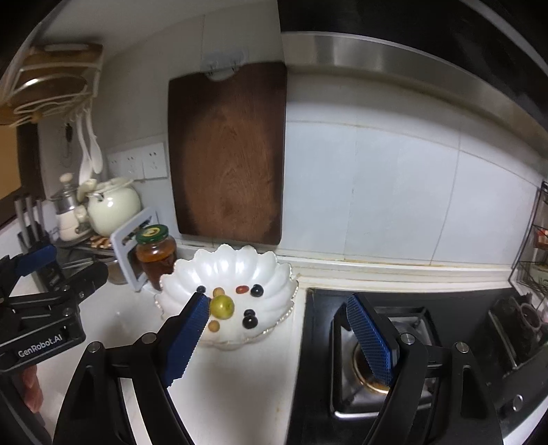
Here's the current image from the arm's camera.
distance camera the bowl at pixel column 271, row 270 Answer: About 48 centimetres from the camera.
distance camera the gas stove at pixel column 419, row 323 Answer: About 29 centimetres from the camera.
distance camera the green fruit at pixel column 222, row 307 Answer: About 36 centimetres from the camera.
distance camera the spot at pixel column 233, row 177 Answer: About 43 centimetres from the camera.
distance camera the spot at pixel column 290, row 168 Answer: About 43 centimetres from the camera.
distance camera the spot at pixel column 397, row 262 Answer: About 47 centimetres from the camera.
